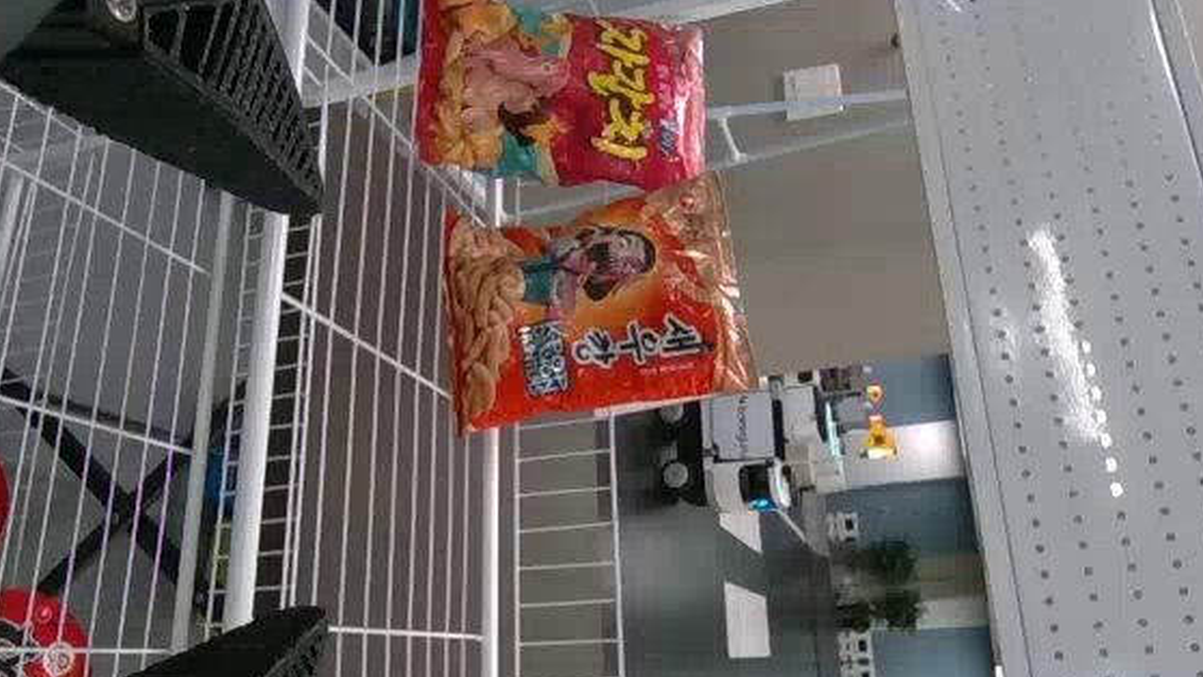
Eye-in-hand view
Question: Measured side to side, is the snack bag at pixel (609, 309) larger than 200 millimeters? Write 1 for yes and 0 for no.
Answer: 0

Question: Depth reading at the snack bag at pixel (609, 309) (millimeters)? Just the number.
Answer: 600

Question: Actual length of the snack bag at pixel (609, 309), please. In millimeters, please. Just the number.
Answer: 206

